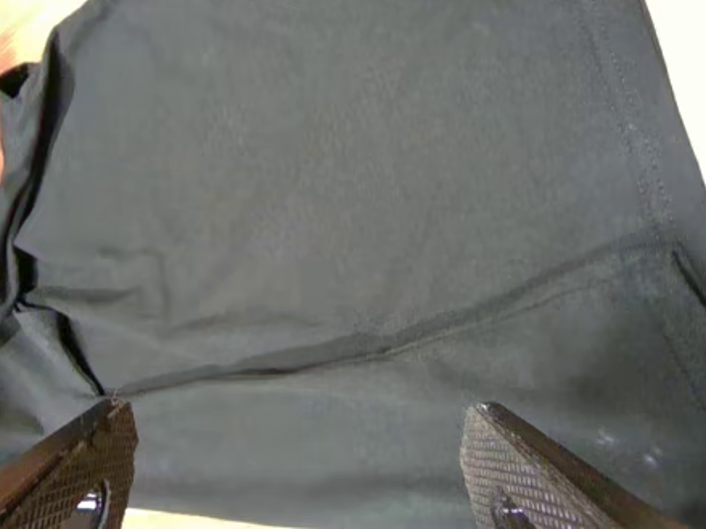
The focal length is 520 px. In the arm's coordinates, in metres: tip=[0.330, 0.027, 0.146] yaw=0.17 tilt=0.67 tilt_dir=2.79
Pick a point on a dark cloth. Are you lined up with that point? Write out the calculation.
Dark cloth: pixel (346, 224)
Spot straight below the gripper: (507, 286)
Gap right in the picture ≈ -0.079 m
Gap up in the picture ≈ 0.022 m
Picture right, in the arm's axes = (cos(yaw), sin(yaw)) = (cos(0.17), sin(0.17)) = (0.986, 0.169)
Picture up, in the arm's axes = (-sin(yaw), cos(yaw)) = (-0.169, 0.986)
Move = gap right * picture right + gap up * picture up = -0.079 * (0.986, 0.169) + 0.022 * (-0.169, 0.986) = (-0.082, 0.008) m
Target = tip + move = (0.330, 0.027) + (-0.082, 0.008) = (0.248, 0.035) m
Length of the move = sqrt((-0.082)^2 + 0.008^2) = 0.082 m
Lined up (within 0.02 m)? 0.082 >= 0.02, so no
